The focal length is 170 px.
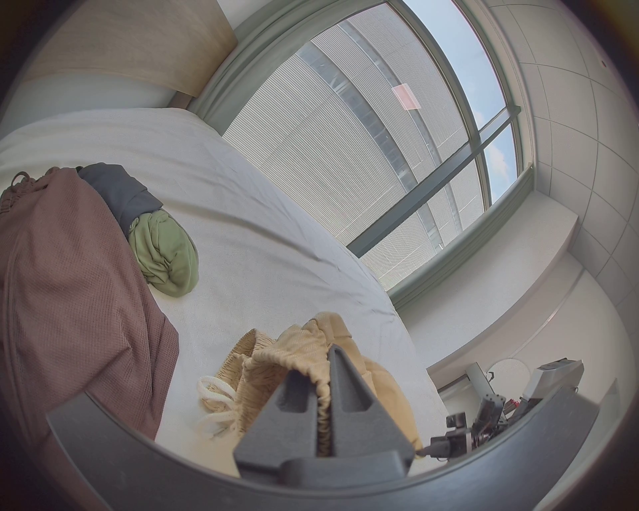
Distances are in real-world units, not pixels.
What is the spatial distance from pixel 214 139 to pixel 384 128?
3.656ft

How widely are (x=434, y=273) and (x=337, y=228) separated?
1.259 meters

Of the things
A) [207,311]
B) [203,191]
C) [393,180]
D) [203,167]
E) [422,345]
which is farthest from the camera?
[422,345]

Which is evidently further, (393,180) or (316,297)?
(393,180)

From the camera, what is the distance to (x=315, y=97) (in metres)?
0.851

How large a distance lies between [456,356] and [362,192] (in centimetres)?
202.7

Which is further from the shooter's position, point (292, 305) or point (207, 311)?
point (292, 305)

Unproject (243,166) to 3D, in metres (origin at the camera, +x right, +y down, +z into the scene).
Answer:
(-0.371, -0.438, 0.749)

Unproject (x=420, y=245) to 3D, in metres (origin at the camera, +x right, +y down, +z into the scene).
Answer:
(1.048, -0.107, 1.624)

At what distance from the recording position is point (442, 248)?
1675mm

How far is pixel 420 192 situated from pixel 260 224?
1.401 m

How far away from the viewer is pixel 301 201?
1.262 metres

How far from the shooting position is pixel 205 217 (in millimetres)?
330

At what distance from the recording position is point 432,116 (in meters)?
0.995

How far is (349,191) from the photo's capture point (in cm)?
128.8

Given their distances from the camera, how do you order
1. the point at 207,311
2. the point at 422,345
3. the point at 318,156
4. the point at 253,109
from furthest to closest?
the point at 422,345, the point at 318,156, the point at 253,109, the point at 207,311

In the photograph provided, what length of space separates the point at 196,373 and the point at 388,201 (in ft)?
5.176

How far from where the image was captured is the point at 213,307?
0.230 meters

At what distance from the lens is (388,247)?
1.545 m

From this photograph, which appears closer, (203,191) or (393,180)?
(203,191)

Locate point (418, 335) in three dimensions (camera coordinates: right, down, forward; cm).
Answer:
(116.2, 93.1, 174.1)

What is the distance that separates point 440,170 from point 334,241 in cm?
117.8

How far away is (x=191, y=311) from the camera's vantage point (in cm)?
19.9
